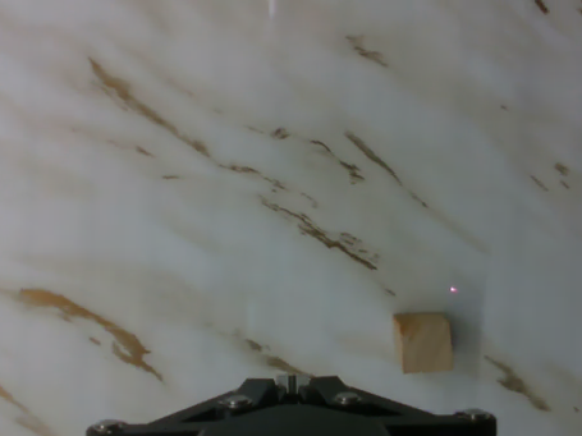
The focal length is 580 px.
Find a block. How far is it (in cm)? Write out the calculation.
Pixel: (420, 327)
Edge pixels: (423, 313), (423, 371)
Size in the image = 371 - 313 = 58 px
Actual size ≈ 3.5 cm
Distance = focal length × actual size / size in the image = 580 × 3.5 / 58 = 35.0 cm
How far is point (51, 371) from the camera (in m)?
0.378
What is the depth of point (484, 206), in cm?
37.8
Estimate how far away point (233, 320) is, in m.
0.378
